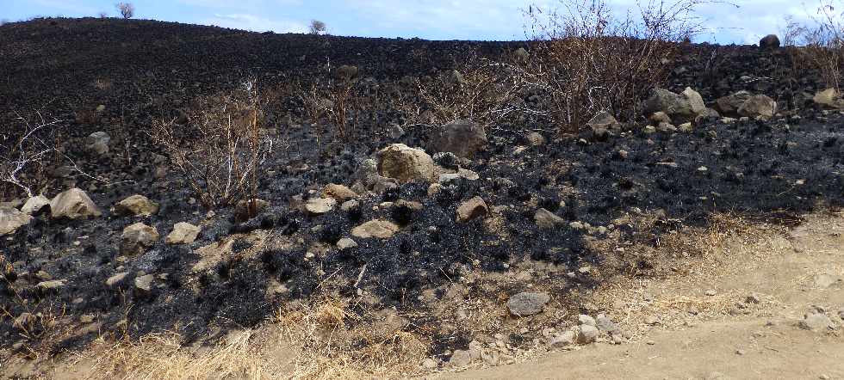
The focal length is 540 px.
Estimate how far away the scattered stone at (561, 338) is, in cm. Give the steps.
Edges: (550, 342), (576, 335)
Real span ≈ 17.6 cm
Apparent span = √((576 - 550)² + (342 - 335)²) = 27 px
Distance from the camera = focal length · real span / apparent span = 540 · 17.6 / 27 = 352.0 cm
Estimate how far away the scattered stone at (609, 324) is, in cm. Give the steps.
Edges: (598, 314), (618, 333)
Real span ≈ 18.5 cm
Apparent span = √((618 - 598)² + (333 - 314)²) = 28 px
Distance from the camera = focal length · real span / apparent span = 540 · 18.5 / 28 = 356.8 cm
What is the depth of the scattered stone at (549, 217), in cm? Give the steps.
Edges: (535, 210), (564, 224)
Real span ≈ 30.4 cm
Apparent span = √((564 - 535)² + (224 - 210)²) = 32 px
Distance from the camera = focal length · real span / apparent span = 540 · 30.4 / 32 = 513.0 cm
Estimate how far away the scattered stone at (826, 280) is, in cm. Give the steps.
Edges: (813, 281), (843, 279)
Real span ≈ 22.1 cm
Apparent span = √((843 - 813)² + (281 - 279)²) = 30 px
Distance from the camera = focal length · real span / apparent span = 540 · 22.1 / 30 = 397.8 cm
